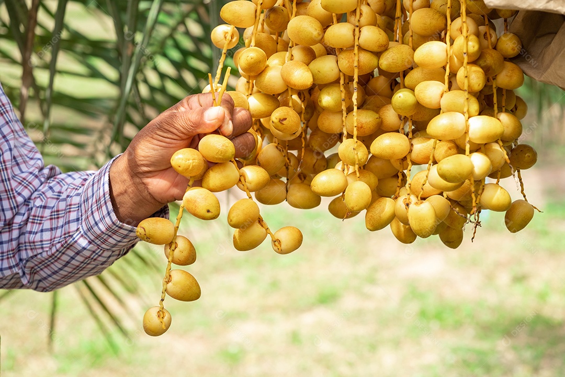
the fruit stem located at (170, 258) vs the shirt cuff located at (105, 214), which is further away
the shirt cuff
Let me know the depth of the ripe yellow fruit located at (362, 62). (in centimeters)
approximately 67cm
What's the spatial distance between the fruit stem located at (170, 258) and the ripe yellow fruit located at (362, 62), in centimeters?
approximately 21cm
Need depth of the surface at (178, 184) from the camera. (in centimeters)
approximately 80cm
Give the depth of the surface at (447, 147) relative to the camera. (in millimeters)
approximately 648mm
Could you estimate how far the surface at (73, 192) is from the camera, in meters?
approximately 0.97m
